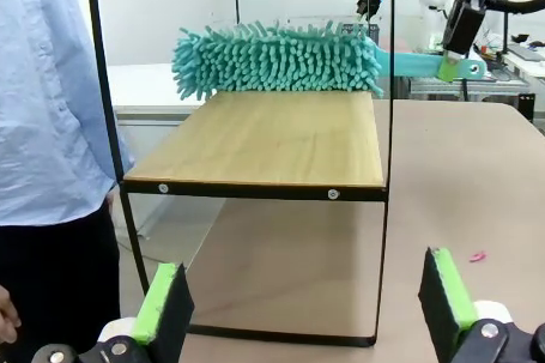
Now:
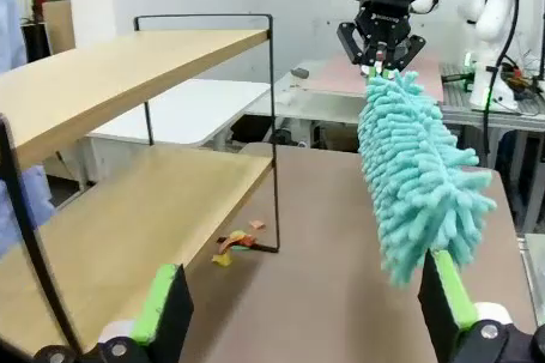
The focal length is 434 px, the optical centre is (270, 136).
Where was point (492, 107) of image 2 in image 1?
[469, 76]
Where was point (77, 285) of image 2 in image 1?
[277, 141]
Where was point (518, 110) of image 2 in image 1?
[492, 78]
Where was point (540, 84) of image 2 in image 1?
[505, 57]
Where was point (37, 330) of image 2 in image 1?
[270, 171]
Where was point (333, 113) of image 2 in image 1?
hidden
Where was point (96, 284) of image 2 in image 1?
[297, 137]
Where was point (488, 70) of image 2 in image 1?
hidden
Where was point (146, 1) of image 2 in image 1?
out of view
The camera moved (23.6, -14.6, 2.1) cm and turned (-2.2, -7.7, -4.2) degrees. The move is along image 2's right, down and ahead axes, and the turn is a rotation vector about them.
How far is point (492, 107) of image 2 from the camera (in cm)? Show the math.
Same point in image 1: (469, 76)
Lens distortion: too large to triangulate
Depth ~ 168.9 cm
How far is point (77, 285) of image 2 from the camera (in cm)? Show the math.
Same point in image 1: (277, 141)
Lens distortion: too large to triangulate
Depth ~ 35.7 cm
